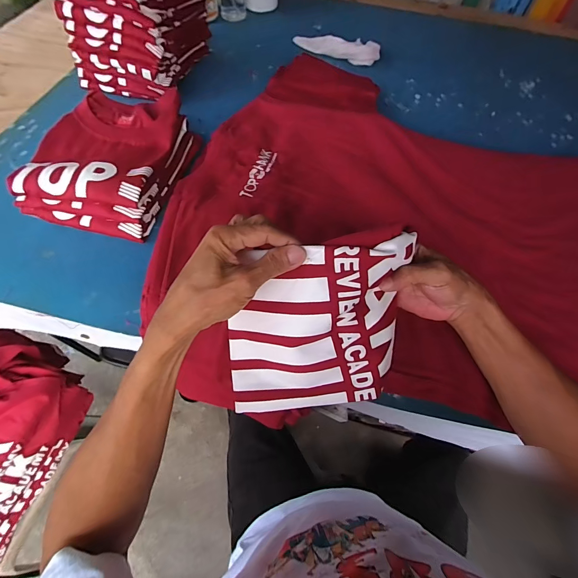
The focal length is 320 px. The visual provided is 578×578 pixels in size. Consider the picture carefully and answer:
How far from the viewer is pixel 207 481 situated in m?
1.122

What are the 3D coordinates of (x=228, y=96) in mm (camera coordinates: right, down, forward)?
(-135, -430, 714)

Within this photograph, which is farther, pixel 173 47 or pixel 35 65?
pixel 35 65

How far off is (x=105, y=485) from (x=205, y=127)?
0.619m

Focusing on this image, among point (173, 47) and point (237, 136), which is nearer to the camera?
point (237, 136)

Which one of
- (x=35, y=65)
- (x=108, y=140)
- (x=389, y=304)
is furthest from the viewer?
(x=35, y=65)

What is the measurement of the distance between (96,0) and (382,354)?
2.443ft

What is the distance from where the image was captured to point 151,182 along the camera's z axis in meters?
0.474

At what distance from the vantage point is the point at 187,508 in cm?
107.7

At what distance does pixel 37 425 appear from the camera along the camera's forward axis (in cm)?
64.2

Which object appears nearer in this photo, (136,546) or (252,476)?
(252,476)

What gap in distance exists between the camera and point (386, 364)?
13.54 inches

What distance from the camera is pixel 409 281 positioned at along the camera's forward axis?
0.326m

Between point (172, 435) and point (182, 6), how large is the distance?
125.4 centimetres

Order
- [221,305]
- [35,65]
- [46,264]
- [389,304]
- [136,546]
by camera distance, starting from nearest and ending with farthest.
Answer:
[221,305] → [389,304] → [46,264] → [35,65] → [136,546]

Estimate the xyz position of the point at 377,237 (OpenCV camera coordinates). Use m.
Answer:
(0.082, -0.047, 0.296)

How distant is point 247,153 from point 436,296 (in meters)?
0.386

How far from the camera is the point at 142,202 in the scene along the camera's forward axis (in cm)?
46.2

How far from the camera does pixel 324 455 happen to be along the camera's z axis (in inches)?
48.39

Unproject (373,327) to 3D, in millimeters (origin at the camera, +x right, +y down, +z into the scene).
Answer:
(88, 40, 333)

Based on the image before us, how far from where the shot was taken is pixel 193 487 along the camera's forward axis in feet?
3.633

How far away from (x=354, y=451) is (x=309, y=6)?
1.468m

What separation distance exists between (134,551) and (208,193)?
114.9 cm
